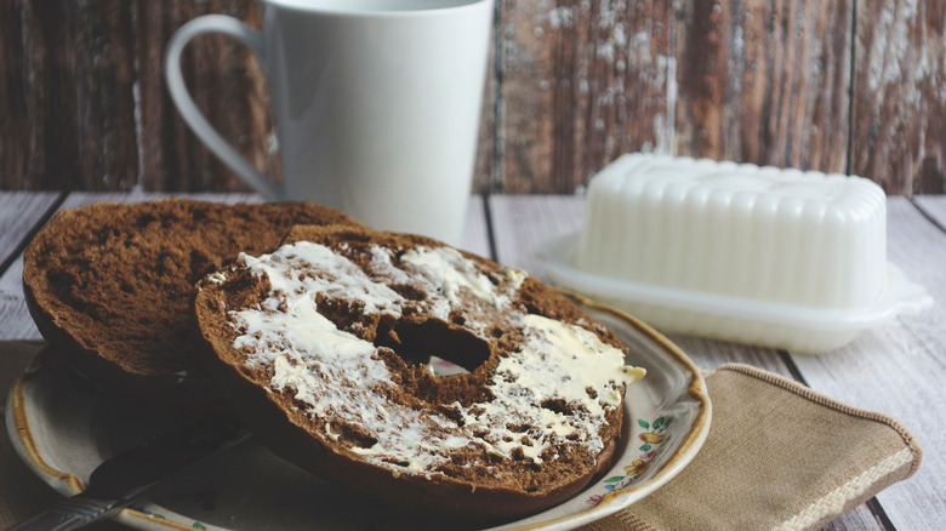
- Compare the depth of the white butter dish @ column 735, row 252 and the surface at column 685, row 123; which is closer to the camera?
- the white butter dish @ column 735, row 252
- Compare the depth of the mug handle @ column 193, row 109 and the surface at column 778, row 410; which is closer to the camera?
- the surface at column 778, row 410
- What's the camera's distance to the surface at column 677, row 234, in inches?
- 20 inches
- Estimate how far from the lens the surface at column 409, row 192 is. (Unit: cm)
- 54 centimetres
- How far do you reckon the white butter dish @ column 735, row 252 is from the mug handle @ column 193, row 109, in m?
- 0.22 metres
